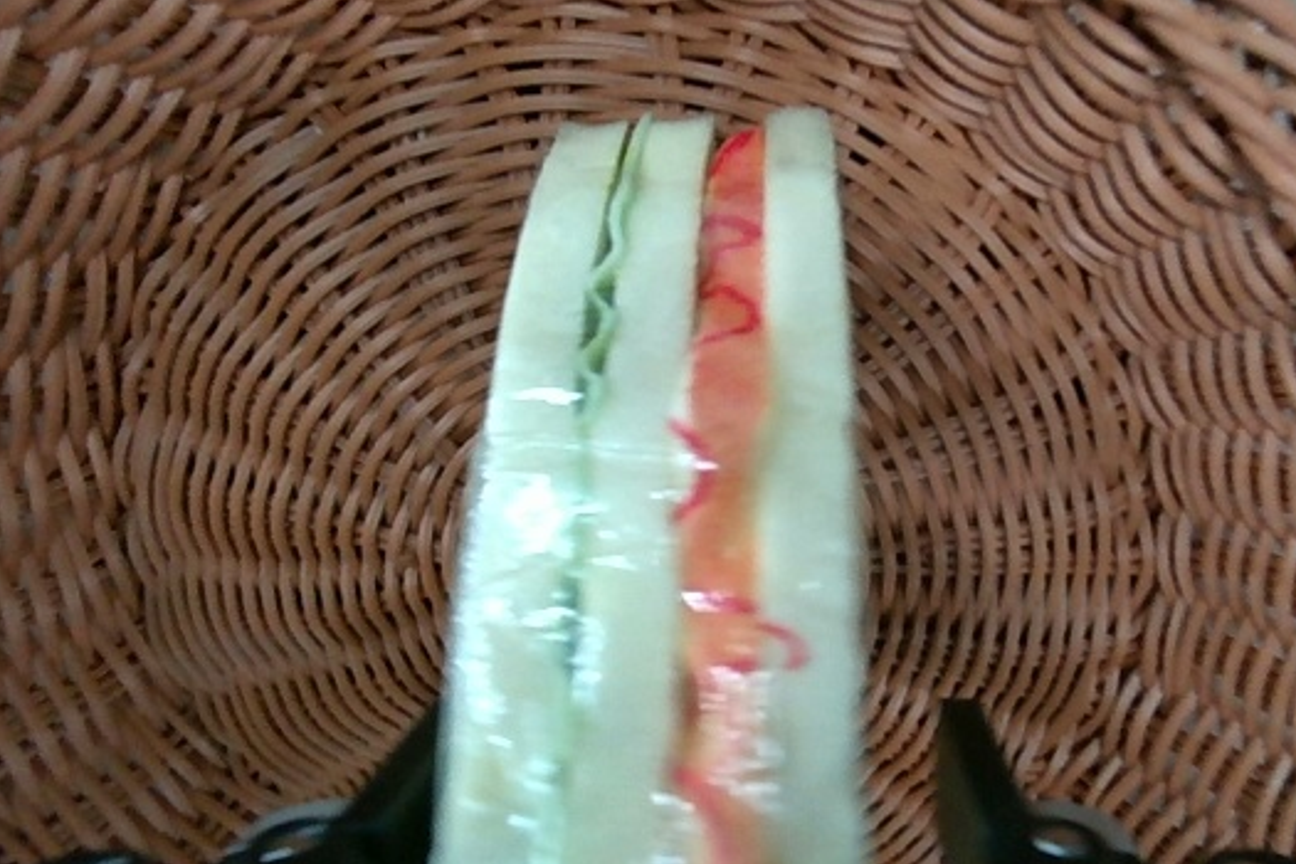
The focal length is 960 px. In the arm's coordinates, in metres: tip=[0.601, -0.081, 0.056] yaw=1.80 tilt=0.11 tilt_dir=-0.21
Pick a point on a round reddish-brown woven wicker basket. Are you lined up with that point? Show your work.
Round reddish-brown woven wicker basket: at (1171, 490)
Where the gripper would land: (738, 613)
Error right in the image: about 0.087 m
Error up in the image: about 0.031 m
Image right, in the arm's axes = (cos(yaw), sin(yaw)) = (cos(1.80), sin(1.80)) = (-0.227, 0.974)
Image up, in the arm's axes = (-sin(yaw), cos(yaw)) = (-0.974, -0.227)
Move = error right * image right + error up * image up = 0.087 * (-0.227, 0.974) + 0.031 * (-0.974, -0.227) = (-0.050, 0.078) m
Target = tip + move = (0.601, -0.081) + (-0.050, 0.078) = (0.551, -0.003) m
Distance to move = sqrt((-0.050)^2 + 0.078^2) = 0.093 m
Lined up (within 0.02 m)? 0.093 >= 0.02, so no
